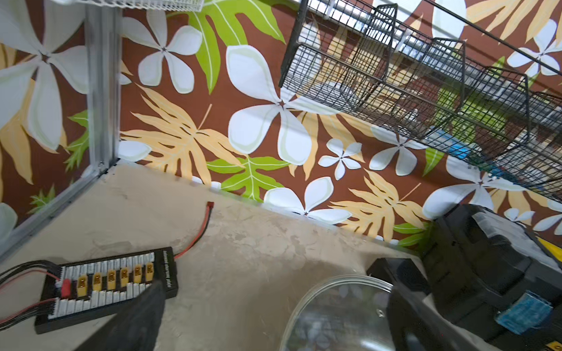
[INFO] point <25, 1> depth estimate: 26.0 cm
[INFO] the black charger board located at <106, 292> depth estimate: 28.0 cm
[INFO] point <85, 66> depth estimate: 38.0 cm
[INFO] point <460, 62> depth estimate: 39.1 cm
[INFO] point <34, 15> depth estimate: 27.4 cm
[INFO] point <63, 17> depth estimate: 31.3 cm
